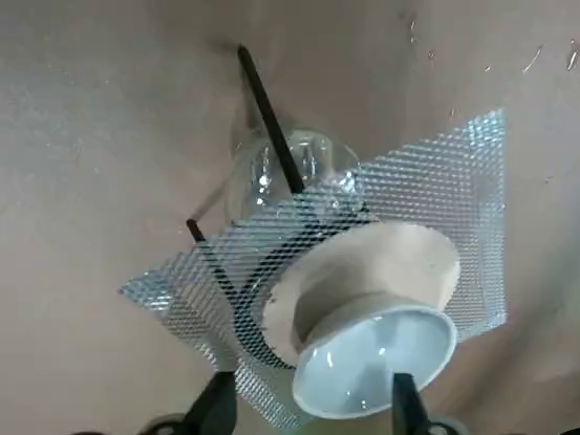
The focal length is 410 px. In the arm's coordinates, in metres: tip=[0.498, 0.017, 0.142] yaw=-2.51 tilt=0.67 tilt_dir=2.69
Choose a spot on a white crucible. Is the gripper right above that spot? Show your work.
White crucible: pixel (367, 347)
Spot straight below the gripper: (315, 389)
Offset right in the picture ≈ 0.021 m
Offset up in the picture ≈ 0.014 m
Picture right, in the arm's axes = (cos(yaw), sin(yaw)) = (cos(-2.51), sin(-2.51)) = (-0.807, -0.590)
Picture up, in the arm's axes = (-sin(yaw), cos(yaw)) = (0.590, -0.807)
Move = offset right * picture right + offset up * picture up = 0.021 * (-0.807, -0.590) + 0.014 * (0.590, -0.807) = (-0.009, -0.024) m
Goal = tip + move = (0.498, 0.017) + (-0.009, -0.024) = (0.489, -0.007) m
Length of the move = sqrt((-0.009)^2 + (-0.024)^2) = 0.026 m
Lined up (within 0.02 m)? 0.026 >= 0.02, so no
